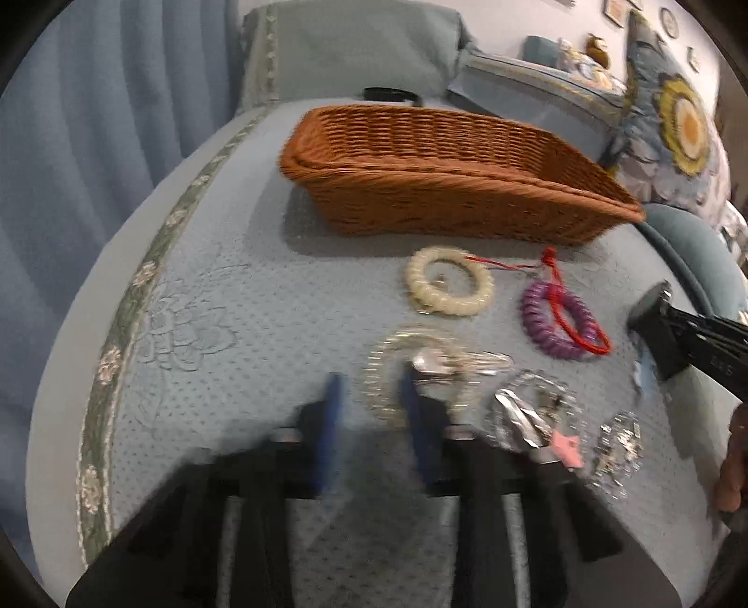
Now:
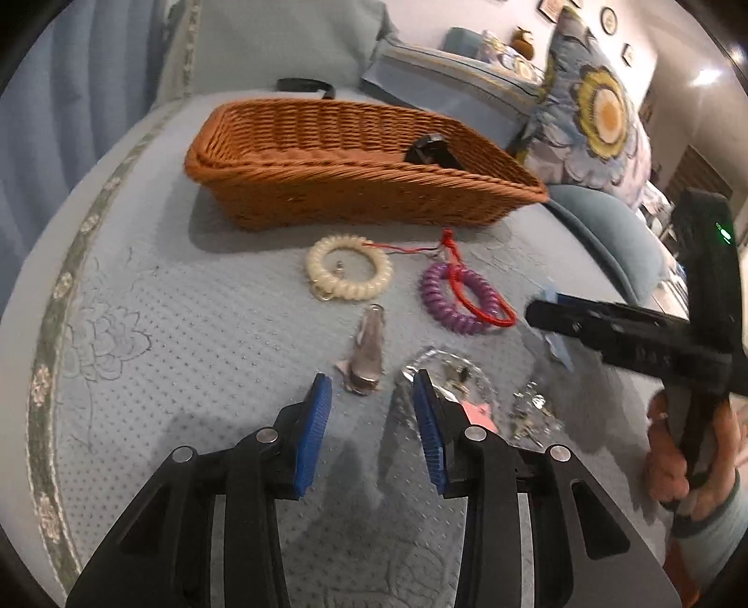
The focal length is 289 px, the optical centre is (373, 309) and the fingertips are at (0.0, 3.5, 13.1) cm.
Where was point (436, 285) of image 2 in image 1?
[537, 305]
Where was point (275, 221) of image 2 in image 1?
[375, 227]
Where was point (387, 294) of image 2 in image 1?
[488, 312]
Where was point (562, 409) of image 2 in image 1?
[644, 446]
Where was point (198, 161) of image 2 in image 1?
[295, 160]
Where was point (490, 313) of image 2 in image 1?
[587, 338]
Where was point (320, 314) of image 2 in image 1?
[418, 327]
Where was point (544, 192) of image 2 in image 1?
[640, 211]
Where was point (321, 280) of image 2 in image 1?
[421, 292]
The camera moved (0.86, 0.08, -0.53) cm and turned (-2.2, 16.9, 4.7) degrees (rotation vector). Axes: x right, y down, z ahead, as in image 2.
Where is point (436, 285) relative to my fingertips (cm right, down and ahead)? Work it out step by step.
Match in image 1: (537, 305)
Lens distortion: too large to triangulate
Depth by eye ≈ 17.6 cm
Right of the camera ≈ 4.0 cm
Down from the camera ≈ -1.5 cm
From the fingertips = (right, down, depth) − fingertips = (4.0, -1.5, 17.6) − (0.0, 3.5, 13.1) = (4.0, -5.0, 4.5) cm
Would closing now pinch that exact spot? no
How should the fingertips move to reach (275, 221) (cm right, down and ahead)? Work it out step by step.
Match in image 1: (375, 227)
Lens distortion: small
Without the rotation = (375, 227) rotated by (2.2, -16.9, -4.7) degrees = (279, 214)
Shift in y = 214 − 221 = -7 px, too small to triangulate
Depth by eye ≈ 18.4 cm
Right of the camera ≈ -6.8 cm
Down from the camera ≈ -6.0 cm
From the fingertips = (right, down, depth) − fingertips = (-6.8, -6.0, 18.4) − (0.0, 3.5, 13.1) = (-6.8, -9.5, 5.3) cm
Would closing now pinch that exact spot? no
